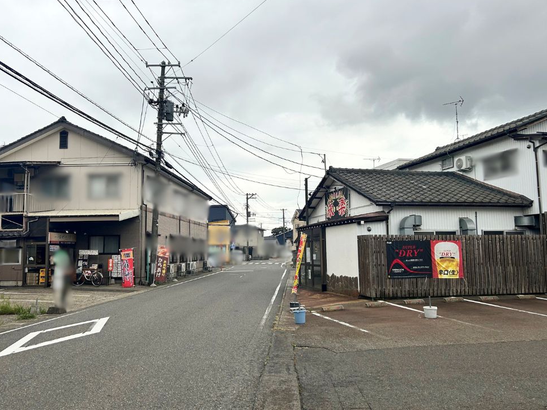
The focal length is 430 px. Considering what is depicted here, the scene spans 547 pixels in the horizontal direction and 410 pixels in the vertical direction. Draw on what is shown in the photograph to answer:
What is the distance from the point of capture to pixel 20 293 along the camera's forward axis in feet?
59.8

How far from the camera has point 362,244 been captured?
1433 centimetres

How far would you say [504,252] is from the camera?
14863 millimetres

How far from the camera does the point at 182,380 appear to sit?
229 inches

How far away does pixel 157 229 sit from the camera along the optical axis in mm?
22379

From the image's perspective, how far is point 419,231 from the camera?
605 inches

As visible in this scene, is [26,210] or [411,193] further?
[26,210]

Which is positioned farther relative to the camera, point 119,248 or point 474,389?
point 119,248

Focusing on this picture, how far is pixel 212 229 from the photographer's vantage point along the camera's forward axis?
156 feet

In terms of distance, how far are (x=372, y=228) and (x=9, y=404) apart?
11892 mm

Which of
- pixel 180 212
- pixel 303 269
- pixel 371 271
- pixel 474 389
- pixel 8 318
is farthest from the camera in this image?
pixel 180 212

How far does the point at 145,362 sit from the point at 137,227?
16.8 m

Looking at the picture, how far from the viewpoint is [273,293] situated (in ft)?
59.7

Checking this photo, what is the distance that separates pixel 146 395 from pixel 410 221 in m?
11.5

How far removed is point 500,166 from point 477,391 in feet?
49.3

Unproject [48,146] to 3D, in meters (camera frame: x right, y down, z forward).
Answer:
(-12.74, -3.29, 23.75)

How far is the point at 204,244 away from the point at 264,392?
106 feet

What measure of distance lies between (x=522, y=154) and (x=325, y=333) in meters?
12.8

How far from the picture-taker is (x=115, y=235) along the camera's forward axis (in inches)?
893

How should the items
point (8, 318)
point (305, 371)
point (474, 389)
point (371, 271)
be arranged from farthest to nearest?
point (371, 271)
point (8, 318)
point (305, 371)
point (474, 389)

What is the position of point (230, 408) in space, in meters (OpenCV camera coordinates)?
(-0.49, 2.33, 4.87)

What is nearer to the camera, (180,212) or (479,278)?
(479,278)

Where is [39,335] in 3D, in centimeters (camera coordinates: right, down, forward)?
(-503, 280, 899)
